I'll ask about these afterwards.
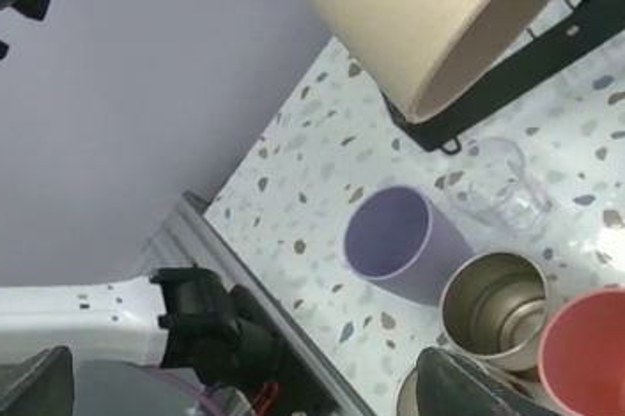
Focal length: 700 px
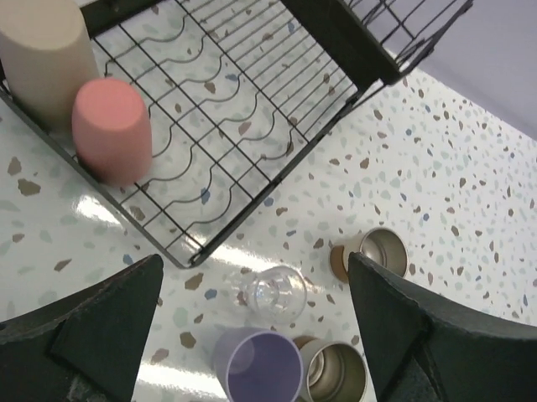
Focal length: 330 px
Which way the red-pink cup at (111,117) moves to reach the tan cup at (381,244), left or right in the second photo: right.
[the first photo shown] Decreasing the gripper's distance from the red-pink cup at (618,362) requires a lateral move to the right.
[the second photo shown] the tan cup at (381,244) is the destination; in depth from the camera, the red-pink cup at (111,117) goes farther
